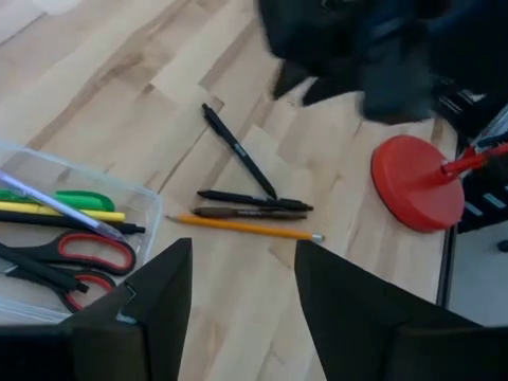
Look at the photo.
Query: If the arm on the image's left takes whichever of the two is further left, which does it take, the green pen at (79, 199) or the orange pencil at (218, 223)?
Result: The green pen
Query: Imagine showing someone this image flipped left-to-right; which object would they see farther right, the green pen at (79, 199) or the orange pencil at (218, 223)?
Result: The green pen
